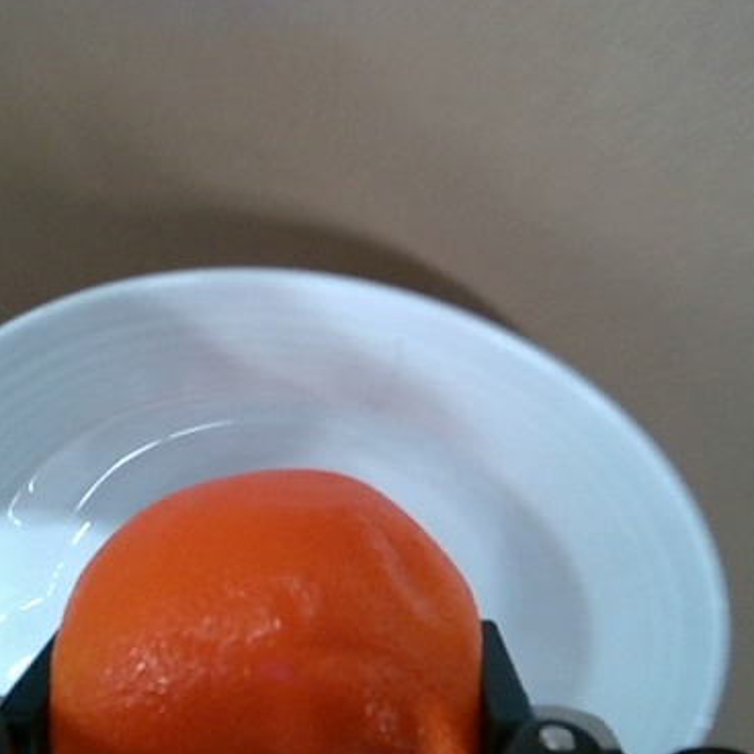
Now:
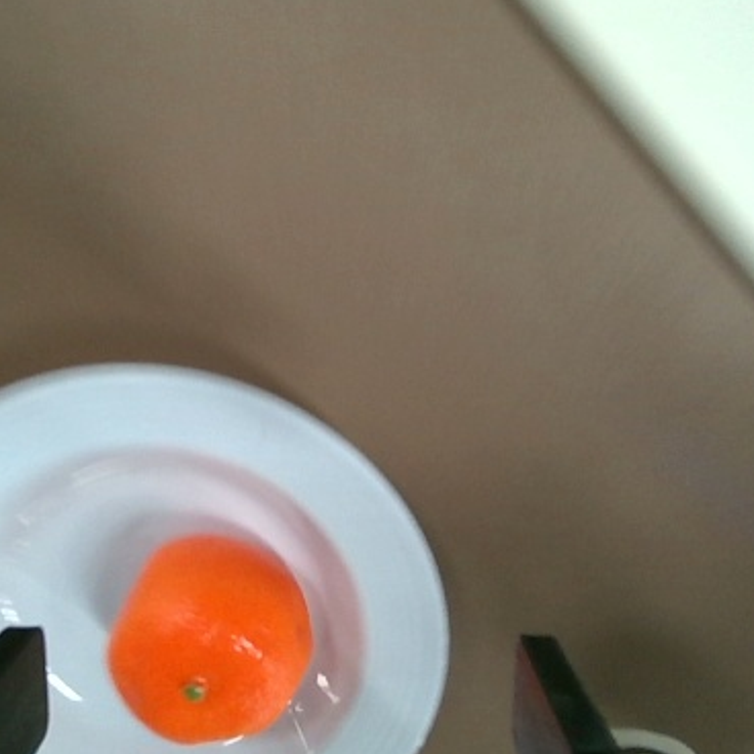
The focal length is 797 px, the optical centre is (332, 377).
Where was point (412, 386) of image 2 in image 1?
[632, 239]
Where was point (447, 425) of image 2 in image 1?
[695, 296]
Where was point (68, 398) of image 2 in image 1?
[76, 338]
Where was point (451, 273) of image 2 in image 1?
[699, 24]
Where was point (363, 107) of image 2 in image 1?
out of view
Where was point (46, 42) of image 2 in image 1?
out of view
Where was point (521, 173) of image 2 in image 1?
out of view
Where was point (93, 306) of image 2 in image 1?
[94, 181]
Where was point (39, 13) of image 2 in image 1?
out of view
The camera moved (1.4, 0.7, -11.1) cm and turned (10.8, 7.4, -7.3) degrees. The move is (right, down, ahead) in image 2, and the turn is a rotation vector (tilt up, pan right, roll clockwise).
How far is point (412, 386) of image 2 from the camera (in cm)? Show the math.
Match in image 1: (632, 239)
Lens distortion: small
Corrected for the turn = (632, 239) rotated by (-10.8, -7.4, 7.3) degrees = (522, 424)
Parallax in x = 522 - 412 = 110 px
Pixels from centre = 522 - 332 = 190 px
Depth = (focal length · move right - pixels from centre · move ahead) / parallax = (797 · 1.4 - 190 · (-11.1)) / 110 = (1115.8 - (-2109)) / 110 = 3224.8 / 110 = 29.3 cm
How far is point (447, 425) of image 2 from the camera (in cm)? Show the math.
Match in image 1: (695, 296)
Lens distortion: small
Corrected for the turn = (695, 296) rotated by (-10.8, -7.4, 7.3) degrees = (576, 485)
Parallax in x = 576 - 447 = 129 px
Pixels from centre = 576 - 332 = 244 px
Depth = (focal length · move right - pixels from centre · move ahead) / parallax = (797 · 1.4 - 244 · (-11.1)) / 129 = (1115.8 - (-2708.4)) / 129 = 3824.2 / 129 = 29.6 cm
